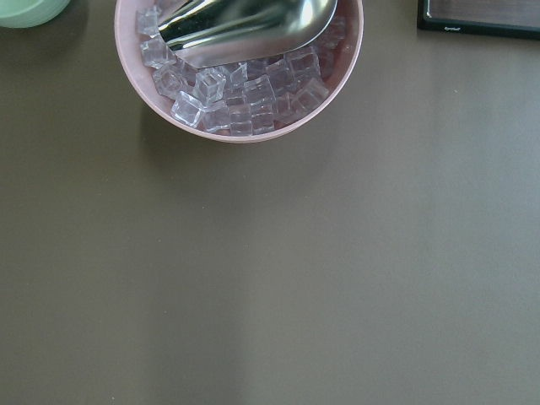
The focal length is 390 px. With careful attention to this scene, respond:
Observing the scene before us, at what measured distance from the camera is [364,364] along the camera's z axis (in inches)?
14.77

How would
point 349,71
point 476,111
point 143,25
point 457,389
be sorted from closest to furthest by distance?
point 349,71 → point 143,25 → point 457,389 → point 476,111

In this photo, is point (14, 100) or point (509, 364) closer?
point (509, 364)

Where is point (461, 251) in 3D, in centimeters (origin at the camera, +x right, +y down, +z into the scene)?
(18.9, 4.9, 38.5)

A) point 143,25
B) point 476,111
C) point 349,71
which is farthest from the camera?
point 476,111

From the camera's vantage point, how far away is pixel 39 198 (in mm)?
394

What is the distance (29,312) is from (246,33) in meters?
0.335

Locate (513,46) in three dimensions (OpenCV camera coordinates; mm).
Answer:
(254, -162, 407)

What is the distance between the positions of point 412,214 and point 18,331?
40.4cm

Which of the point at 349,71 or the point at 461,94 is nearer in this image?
the point at 349,71

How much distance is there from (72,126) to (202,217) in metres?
0.164

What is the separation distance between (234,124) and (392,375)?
0.280 meters

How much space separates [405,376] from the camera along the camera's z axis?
0.374 metres

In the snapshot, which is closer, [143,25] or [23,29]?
[143,25]

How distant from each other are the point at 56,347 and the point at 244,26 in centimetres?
34.5

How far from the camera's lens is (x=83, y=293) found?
1.261ft

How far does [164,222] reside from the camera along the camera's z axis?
1.282 ft

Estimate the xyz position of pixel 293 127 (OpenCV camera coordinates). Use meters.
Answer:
(0.017, -0.057, 0.303)

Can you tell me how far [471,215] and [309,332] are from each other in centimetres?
19.8

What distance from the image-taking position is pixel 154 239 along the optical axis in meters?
0.389

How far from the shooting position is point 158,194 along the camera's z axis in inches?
15.49

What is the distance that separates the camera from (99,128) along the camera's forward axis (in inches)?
15.79

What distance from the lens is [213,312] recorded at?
38.1 centimetres
